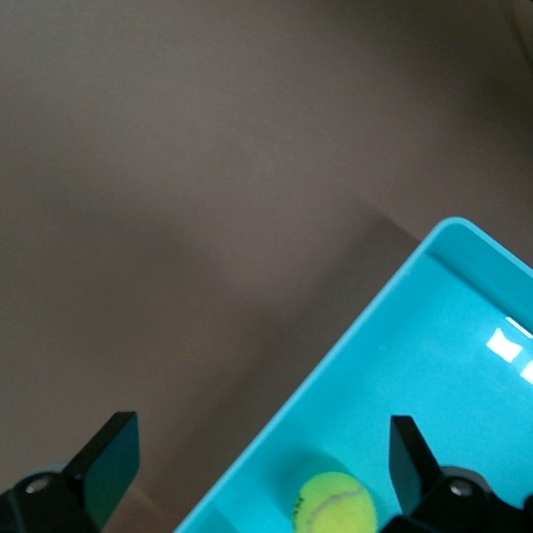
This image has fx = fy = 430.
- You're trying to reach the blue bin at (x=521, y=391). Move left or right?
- Right
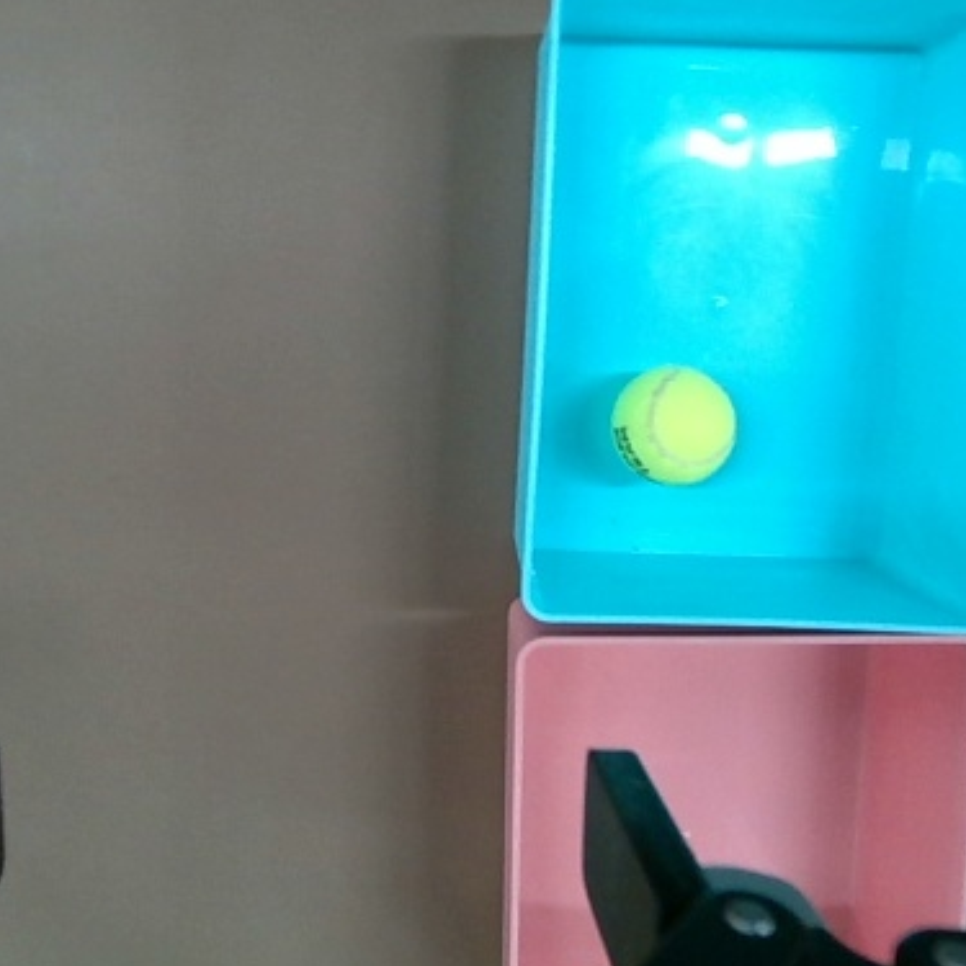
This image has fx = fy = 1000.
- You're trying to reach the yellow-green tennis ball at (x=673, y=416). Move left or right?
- Right
